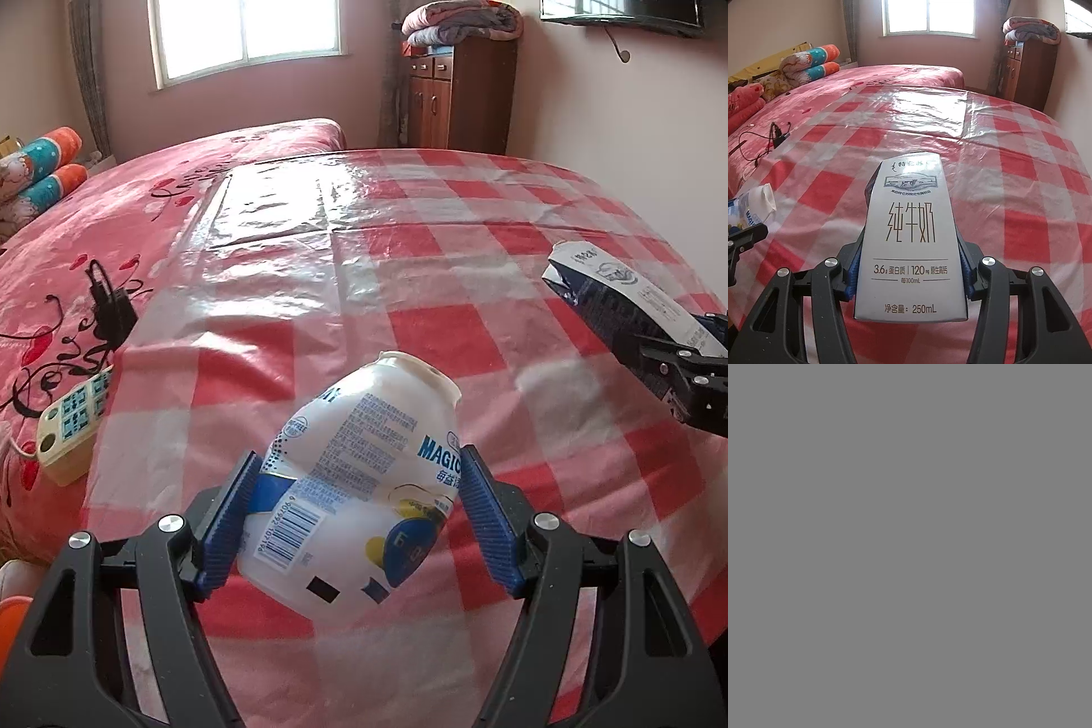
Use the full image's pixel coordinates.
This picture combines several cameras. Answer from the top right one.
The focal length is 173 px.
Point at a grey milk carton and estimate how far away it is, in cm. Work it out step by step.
Pixel: (911, 241)
Opposite edges: (863, 235), (957, 239)
Apparent size = sqrt((957 - 863)^2 + (239 - 235)^2) = 94 px
Actual size: about 5.3 cm
Distance from the camera = focal length * actual size / apparent size = 173 * 5.3 / 94 = 9.8 cm
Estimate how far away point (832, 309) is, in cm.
4.5
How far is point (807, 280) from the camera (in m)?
0.063
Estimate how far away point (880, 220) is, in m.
0.103
